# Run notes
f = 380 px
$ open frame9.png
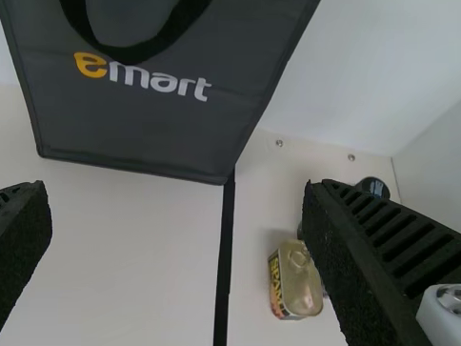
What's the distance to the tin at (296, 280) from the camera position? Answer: Around 0.503 m.
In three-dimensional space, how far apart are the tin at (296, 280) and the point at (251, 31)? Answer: Around 0.321 m.
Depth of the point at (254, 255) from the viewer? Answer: Around 0.555 m.
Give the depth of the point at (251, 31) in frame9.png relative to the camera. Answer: Around 0.348 m.
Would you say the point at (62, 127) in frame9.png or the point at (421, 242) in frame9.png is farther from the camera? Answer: The point at (62, 127) in frame9.png.
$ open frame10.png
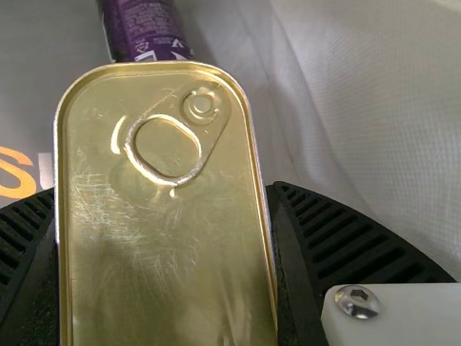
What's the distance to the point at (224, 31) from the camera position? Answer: Around 0.291 m.
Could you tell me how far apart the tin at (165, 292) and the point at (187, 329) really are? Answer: Around 0.010 m.
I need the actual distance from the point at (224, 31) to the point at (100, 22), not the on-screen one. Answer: Around 0.099 m.
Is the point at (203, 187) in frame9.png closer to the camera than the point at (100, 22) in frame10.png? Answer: No.
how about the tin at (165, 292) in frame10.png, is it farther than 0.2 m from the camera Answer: No.
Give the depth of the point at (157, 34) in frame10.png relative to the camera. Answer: Around 0.232 m.
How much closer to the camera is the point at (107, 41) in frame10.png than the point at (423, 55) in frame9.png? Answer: 0.273 m.
